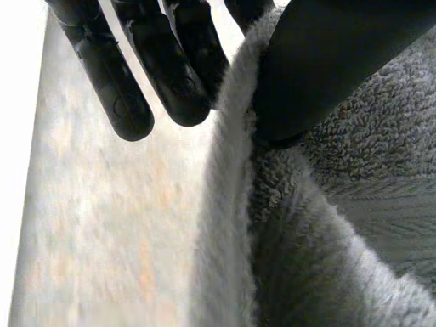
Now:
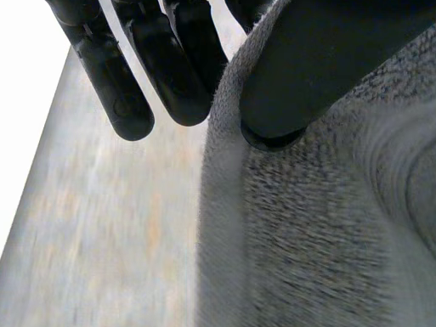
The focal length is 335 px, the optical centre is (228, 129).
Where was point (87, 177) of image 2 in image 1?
[75, 239]
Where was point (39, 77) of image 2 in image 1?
[10, 151]
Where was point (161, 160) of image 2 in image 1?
[141, 208]
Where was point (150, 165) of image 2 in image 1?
[132, 214]
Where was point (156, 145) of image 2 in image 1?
[135, 193]
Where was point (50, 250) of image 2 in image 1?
[52, 317]
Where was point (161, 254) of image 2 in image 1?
[155, 300]
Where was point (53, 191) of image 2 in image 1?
[45, 259]
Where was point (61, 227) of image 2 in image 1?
[59, 293]
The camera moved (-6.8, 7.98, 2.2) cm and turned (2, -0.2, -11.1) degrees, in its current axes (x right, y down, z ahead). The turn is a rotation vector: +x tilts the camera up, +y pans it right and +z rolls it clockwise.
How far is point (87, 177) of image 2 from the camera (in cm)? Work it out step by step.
Same point in image 1: (75, 239)
Lens distortion: small
Corrected for the turn = (75, 239) rotated by (-2, 0.2, 11.1) degrees = (55, 220)
Disparity in y = 220 - 177 = 43 px
Pixels from centre = 220 - 129 = 91 px
Depth = (focal length * move down - pixels from centre * move ahead) / disparity = (335 * 7.98 - 91 * 2.2) / 43 = (2673.3 - 200.2) / 43 = 2473.1 / 43 = 57.5 cm
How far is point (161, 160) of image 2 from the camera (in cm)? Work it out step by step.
Same point in image 1: (141, 208)
Lens distortion: small
Corrected for the turn = (141, 208) rotated by (-2, 0.2, 11.1) degrees = (127, 202)
Disparity in y = 202 - 160 = 42 px
Pixels from centre = 202 - 129 = 73 px
Depth = (focal length * move down - pixels from centre * move ahead) / disparity = (335 * 7.98 - 73 * 2.2) / 42 = (2673.3 - 160.6) / 42 = 2512.7 / 42 = 59.8 cm
